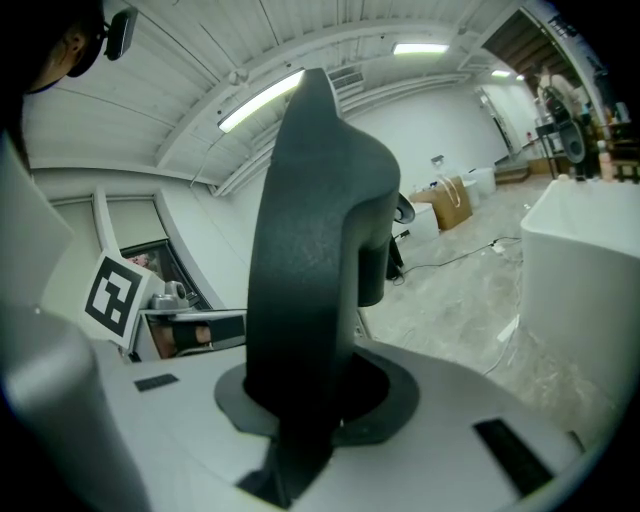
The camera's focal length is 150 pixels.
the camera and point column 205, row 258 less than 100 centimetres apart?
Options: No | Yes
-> No
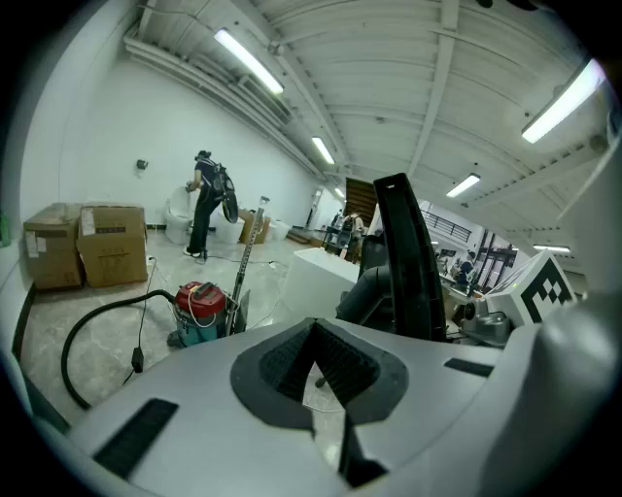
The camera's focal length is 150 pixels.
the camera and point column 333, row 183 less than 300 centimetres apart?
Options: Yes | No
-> No
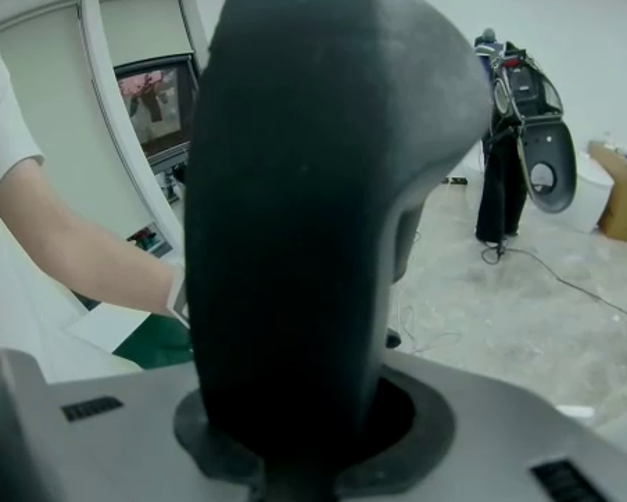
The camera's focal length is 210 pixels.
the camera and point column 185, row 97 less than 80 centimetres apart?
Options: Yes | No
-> No
